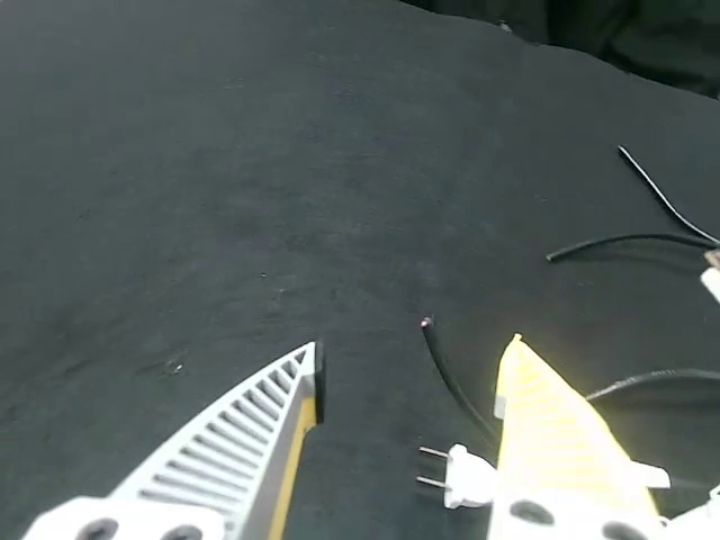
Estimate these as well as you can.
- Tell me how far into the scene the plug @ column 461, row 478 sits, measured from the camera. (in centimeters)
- 20.7 cm.
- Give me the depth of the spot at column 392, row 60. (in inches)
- 14.6 in.
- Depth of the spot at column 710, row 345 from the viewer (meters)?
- 0.262 m.
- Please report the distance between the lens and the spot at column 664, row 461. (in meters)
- 0.228 m.
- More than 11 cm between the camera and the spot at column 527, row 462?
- Nope.
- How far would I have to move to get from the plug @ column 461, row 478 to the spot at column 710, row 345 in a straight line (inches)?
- 6.2 in.
